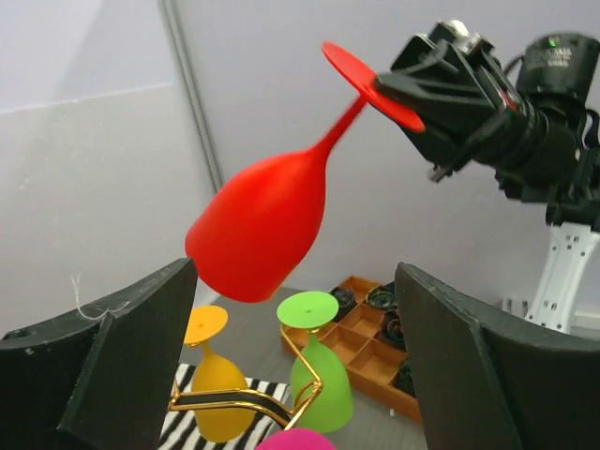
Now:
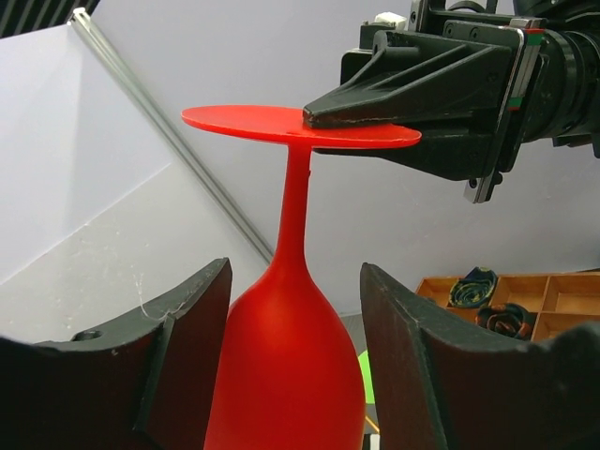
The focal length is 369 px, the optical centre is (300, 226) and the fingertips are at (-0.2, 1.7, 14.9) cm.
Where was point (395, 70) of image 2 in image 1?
[437, 76]
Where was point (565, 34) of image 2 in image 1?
[537, 111]
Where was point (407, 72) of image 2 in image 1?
[441, 86]
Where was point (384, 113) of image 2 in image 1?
[415, 105]
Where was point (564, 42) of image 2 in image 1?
[533, 115]
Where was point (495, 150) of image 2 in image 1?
[456, 156]
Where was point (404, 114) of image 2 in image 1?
[424, 111]
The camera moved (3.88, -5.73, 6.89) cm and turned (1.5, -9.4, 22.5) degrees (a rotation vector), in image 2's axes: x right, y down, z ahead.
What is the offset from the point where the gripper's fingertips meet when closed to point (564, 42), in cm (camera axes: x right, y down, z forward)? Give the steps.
Match in image 1: (533, 115)
Lens distortion: too large to triangulate
Depth ≈ 17.6 cm
Right of the camera ≈ 12.8 cm
Down from the camera ≈ -8.9 cm
From the fingertips = (right, down, depth) - fingertips = (12.8, -8.9, 17.6) - (-0.2, 1.7, 14.9) = (13.0, -10.6, 2.7) cm
Would closing now pinch that exact spot? no
